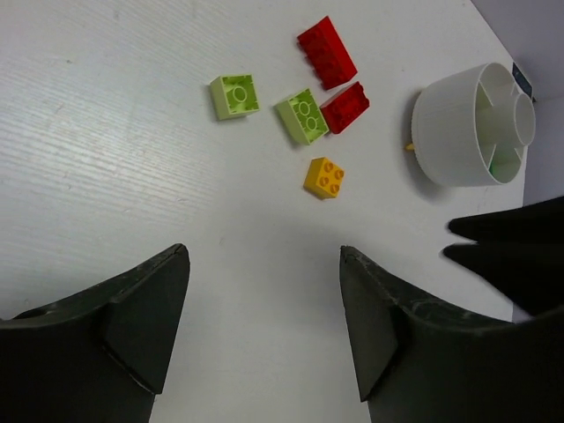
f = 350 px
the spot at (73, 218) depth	235 millimetres
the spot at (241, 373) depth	311 millimetres
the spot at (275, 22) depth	336 millimetres
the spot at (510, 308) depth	659 millimetres
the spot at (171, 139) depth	275 millimetres
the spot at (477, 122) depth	414 millimetres
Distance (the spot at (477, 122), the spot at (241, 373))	389 millimetres
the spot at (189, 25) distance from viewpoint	285 millimetres
